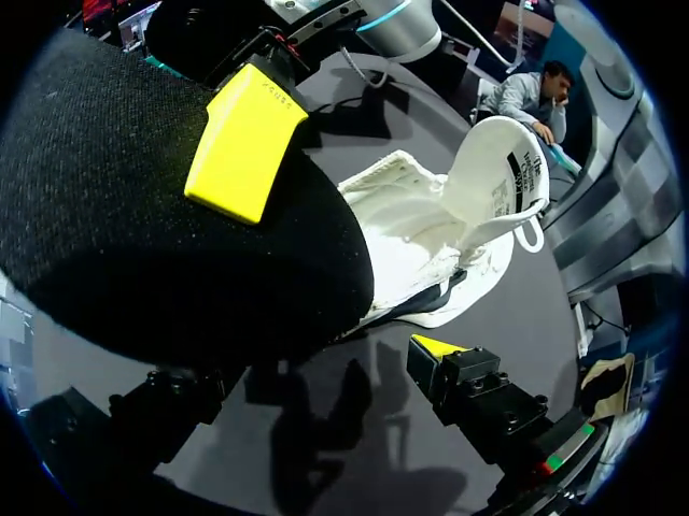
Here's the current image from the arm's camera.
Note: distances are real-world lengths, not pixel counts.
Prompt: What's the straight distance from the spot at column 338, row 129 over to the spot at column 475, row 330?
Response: 33.1 centimeters

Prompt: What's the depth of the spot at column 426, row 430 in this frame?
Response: 15.4 centimeters

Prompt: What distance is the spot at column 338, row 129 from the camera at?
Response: 31.3 centimeters

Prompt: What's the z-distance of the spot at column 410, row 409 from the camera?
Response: 16.4 centimeters

